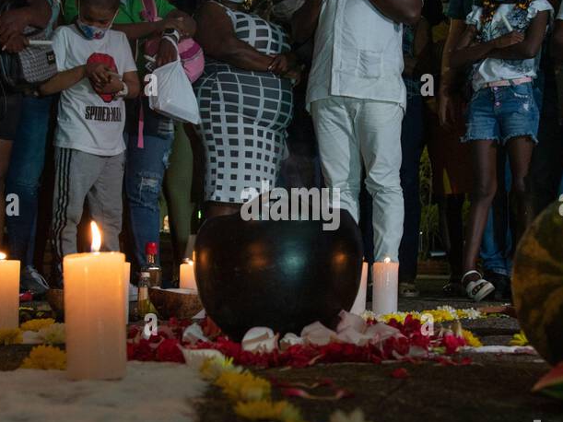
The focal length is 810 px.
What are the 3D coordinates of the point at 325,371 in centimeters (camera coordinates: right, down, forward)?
(12, 45, 227)

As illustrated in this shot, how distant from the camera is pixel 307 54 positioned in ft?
17.1

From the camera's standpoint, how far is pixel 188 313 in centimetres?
371

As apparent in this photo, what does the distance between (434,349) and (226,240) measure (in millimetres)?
786

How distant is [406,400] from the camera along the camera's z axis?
6.02 ft

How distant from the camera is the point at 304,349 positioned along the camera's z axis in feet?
8.03

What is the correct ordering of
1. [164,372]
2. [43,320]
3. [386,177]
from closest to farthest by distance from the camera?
[164,372]
[43,320]
[386,177]

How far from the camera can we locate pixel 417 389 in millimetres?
1978

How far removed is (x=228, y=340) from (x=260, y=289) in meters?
0.21

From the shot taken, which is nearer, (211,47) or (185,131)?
(211,47)

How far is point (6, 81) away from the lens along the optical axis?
4.75 meters

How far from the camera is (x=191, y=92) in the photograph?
5.46m

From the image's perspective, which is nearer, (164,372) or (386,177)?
(164,372)

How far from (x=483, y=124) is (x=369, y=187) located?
1039 mm

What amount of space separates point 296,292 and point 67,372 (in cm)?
86

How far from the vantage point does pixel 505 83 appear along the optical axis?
5.10 m

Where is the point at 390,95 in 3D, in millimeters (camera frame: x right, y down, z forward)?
(603, -638, 4536)

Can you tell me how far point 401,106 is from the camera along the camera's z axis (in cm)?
462

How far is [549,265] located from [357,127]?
2713 millimetres

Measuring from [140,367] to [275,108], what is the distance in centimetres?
289

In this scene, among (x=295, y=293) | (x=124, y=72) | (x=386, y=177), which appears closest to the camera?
(x=295, y=293)

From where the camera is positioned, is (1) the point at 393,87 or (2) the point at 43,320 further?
(1) the point at 393,87

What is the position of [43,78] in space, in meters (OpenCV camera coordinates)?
(-1.44, -0.80, 4.99)
